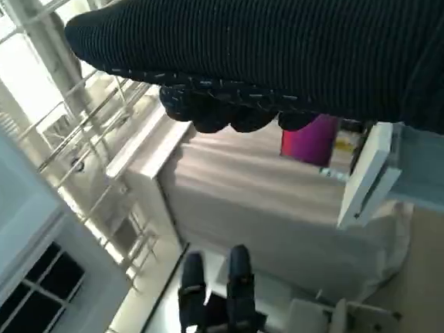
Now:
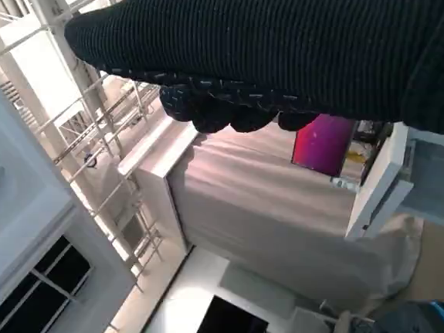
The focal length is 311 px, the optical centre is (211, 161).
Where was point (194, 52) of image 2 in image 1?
on the gripper
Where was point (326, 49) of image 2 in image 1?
on the gripper
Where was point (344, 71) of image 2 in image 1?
on the gripper
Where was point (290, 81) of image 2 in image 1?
on the gripper
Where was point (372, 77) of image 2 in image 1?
on the gripper
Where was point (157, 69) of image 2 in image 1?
on the gripper
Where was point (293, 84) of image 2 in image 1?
on the gripper
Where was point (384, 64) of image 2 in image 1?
on the gripper
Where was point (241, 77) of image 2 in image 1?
on the gripper
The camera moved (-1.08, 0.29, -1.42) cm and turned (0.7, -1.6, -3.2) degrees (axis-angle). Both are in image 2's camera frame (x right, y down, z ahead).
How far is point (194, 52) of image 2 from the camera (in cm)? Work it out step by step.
Match in image 1: it moves with the camera, so can't triangulate
Depth by eye ≈ 7.0 cm
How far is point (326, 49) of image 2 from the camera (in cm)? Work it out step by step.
Match in image 1: it moves with the camera, so can't triangulate
Depth by eye ≈ 6.0 cm
